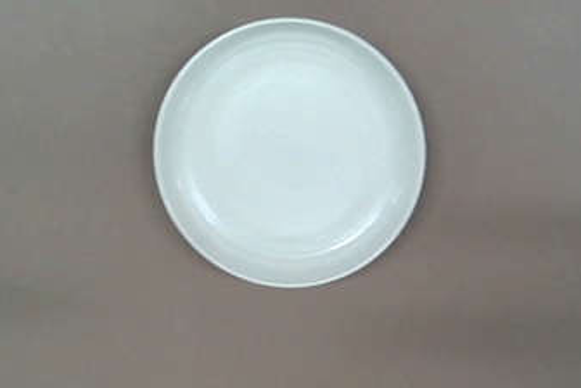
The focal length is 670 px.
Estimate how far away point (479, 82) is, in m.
0.50
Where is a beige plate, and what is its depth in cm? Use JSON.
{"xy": [291, 151], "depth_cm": 51.1}
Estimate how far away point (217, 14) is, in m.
0.48
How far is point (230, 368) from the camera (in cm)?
57.5
